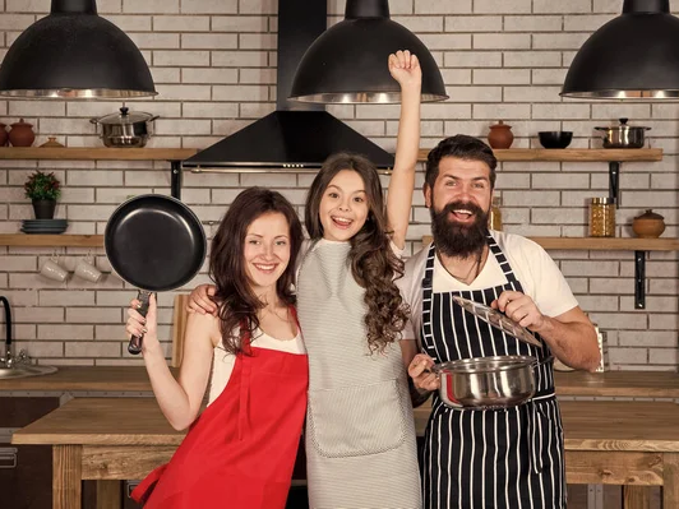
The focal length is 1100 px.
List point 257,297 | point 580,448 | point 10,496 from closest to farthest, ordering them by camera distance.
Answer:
point 257,297
point 580,448
point 10,496

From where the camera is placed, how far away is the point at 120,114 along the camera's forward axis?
602 cm

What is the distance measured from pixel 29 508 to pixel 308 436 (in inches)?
124

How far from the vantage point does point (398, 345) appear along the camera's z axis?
2988 mm

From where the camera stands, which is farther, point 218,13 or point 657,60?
point 218,13

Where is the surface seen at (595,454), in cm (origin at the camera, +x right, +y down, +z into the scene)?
(89, 70, 382)

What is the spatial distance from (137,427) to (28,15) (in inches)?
124

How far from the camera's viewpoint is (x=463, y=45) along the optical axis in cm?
611

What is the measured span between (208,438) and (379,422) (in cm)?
45

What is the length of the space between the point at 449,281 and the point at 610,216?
3028mm

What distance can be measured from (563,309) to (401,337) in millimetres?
463

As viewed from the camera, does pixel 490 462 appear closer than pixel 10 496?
Yes

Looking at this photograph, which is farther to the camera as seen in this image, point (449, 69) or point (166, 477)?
point (449, 69)

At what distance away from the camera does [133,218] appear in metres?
2.95

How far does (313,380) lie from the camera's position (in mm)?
2875

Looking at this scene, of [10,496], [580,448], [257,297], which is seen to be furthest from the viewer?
[10,496]

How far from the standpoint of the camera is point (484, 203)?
3.00 metres

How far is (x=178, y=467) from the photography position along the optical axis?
2903 millimetres

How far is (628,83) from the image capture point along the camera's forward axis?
10.9 feet

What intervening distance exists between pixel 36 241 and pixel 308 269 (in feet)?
10.9

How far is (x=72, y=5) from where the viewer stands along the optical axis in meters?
3.54

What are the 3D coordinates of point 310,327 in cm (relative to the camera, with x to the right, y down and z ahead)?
(-8, 19, 287)

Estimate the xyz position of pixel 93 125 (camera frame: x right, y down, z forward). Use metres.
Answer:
(-1.38, -0.72, 6.17)
